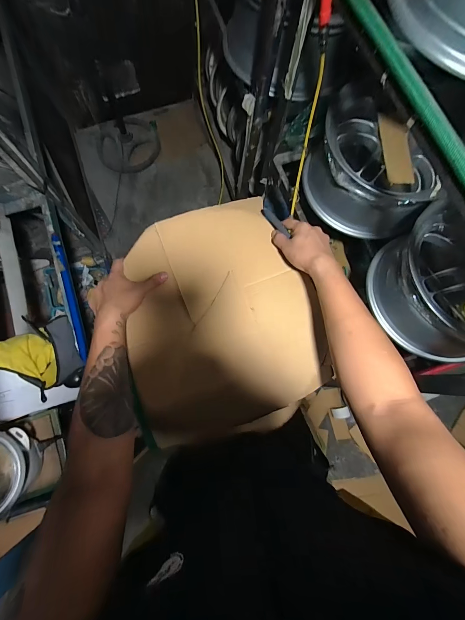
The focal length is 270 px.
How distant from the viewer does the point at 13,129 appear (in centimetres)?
135.0

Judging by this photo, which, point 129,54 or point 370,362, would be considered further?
point 129,54

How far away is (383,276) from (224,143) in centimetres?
145.9

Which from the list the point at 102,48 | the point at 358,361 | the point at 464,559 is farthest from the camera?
the point at 102,48

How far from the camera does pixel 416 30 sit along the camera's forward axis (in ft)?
1.83

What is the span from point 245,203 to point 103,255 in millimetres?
1190

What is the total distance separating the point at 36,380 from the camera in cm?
75.5

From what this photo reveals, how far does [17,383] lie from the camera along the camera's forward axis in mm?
746

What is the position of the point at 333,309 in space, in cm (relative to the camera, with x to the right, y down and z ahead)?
(15.1, 0.1, 41.6)

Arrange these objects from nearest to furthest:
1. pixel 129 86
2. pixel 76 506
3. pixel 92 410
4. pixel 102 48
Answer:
pixel 76 506, pixel 92 410, pixel 102 48, pixel 129 86

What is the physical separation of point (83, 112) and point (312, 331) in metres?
2.32

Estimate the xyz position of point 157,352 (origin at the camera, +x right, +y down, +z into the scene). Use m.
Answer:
(-0.144, 0.081, 0.486)

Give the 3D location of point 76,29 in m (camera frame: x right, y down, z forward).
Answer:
(-0.864, -1.527, 1.469)

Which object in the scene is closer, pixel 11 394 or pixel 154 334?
pixel 154 334

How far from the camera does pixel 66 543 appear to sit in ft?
0.73

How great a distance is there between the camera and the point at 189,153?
1.96 metres

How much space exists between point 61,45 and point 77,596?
233.0cm

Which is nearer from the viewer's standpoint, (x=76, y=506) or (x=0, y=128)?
(x=76, y=506)

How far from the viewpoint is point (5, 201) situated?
0.96m

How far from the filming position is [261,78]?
0.96m

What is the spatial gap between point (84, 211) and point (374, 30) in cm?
149.4

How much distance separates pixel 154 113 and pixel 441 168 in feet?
7.02

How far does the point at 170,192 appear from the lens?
188.8cm
